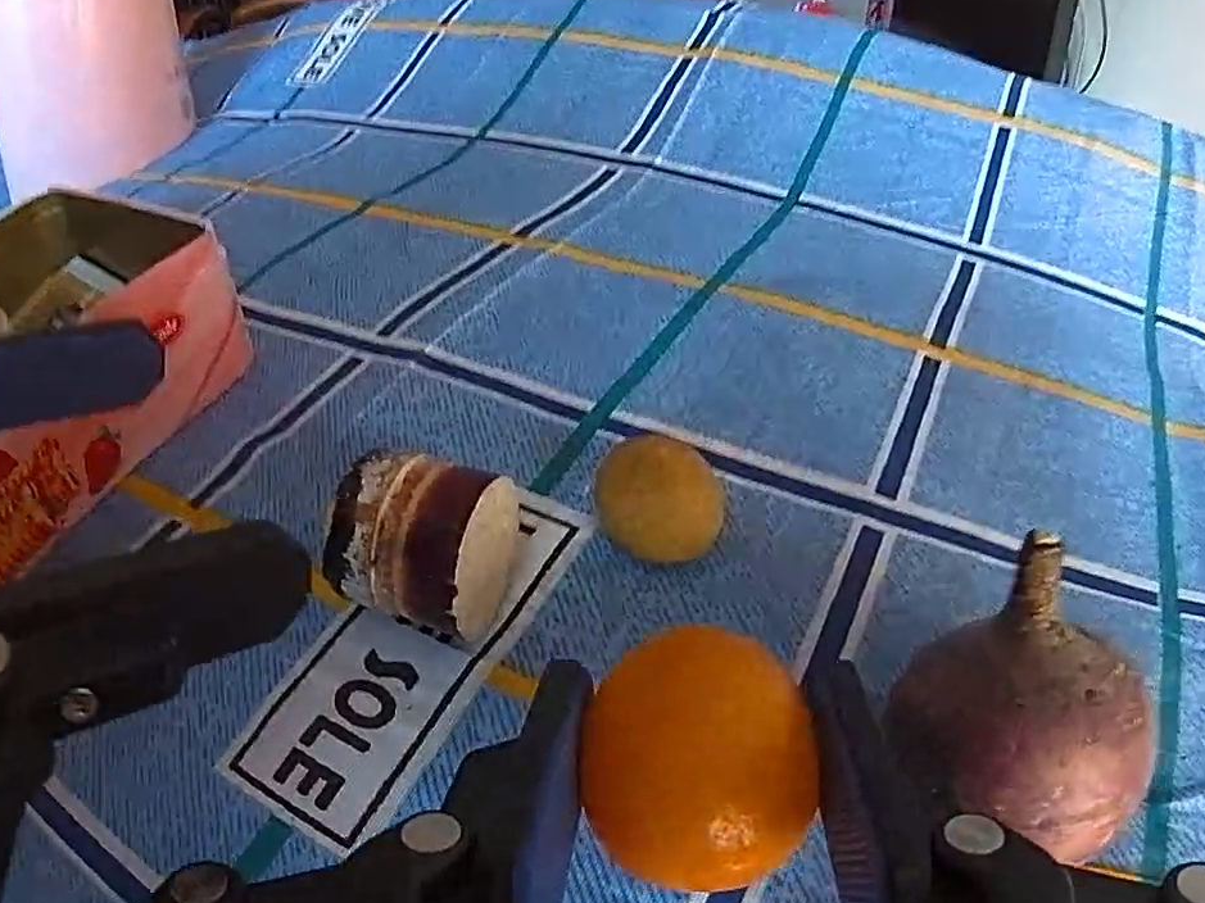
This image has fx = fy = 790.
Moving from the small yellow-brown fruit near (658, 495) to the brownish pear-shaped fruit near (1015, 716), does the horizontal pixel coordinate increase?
yes

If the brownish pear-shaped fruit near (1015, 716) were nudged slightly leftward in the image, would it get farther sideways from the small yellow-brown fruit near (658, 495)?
no

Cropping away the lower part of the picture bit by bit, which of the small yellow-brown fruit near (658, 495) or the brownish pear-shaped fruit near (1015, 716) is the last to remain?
the small yellow-brown fruit

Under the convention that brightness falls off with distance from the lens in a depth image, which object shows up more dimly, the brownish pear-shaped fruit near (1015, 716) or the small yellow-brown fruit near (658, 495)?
the small yellow-brown fruit

